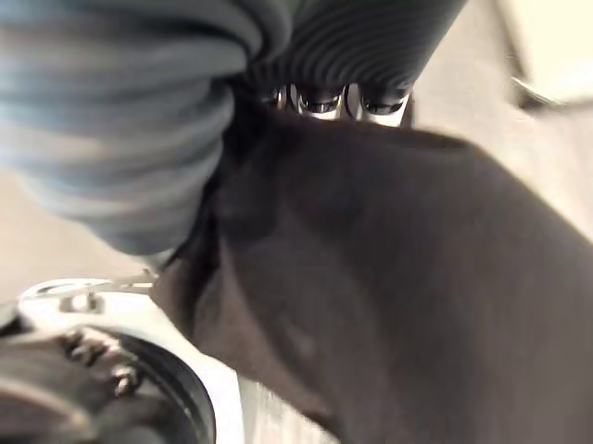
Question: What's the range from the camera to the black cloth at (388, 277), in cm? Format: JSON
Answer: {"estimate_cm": 9.3}

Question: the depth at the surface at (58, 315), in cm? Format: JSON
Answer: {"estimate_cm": 19.0}

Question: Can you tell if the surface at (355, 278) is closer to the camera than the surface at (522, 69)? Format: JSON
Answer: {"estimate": true}

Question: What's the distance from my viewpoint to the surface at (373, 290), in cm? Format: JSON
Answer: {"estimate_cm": 9.0}

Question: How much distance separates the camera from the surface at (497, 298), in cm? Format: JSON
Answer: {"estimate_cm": 9.2}

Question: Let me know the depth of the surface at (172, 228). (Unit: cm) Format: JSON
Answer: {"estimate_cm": 7.0}

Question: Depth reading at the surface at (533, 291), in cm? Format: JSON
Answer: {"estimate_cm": 9.5}

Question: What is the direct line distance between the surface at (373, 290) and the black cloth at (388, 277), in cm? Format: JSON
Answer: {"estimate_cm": 0.8}

